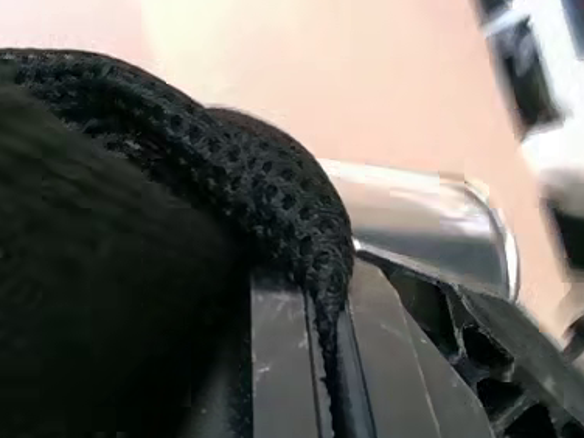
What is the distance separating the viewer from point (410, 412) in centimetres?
6.3

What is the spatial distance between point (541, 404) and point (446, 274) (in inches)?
1.07

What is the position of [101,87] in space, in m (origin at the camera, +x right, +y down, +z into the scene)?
(-0.026, -0.018, 0.083)

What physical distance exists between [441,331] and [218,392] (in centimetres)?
5.7

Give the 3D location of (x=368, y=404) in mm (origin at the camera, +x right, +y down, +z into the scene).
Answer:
(8, 19, 63)

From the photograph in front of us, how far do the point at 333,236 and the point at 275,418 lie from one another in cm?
2.6

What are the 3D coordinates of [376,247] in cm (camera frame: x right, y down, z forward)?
(1.6, 0.5, 11.7)

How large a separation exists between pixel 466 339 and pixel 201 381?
5.8 cm

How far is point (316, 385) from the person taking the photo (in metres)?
0.06

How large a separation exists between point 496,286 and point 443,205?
0.060ft

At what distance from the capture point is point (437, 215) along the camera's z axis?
0.12m

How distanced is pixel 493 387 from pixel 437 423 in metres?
0.05

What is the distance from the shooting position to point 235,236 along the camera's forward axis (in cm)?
7.9

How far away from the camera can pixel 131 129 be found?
0.08 meters

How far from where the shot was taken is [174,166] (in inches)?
3.20

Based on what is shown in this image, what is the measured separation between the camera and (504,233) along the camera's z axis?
0.12m

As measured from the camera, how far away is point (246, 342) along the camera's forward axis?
0.07m

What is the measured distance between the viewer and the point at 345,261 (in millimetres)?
76
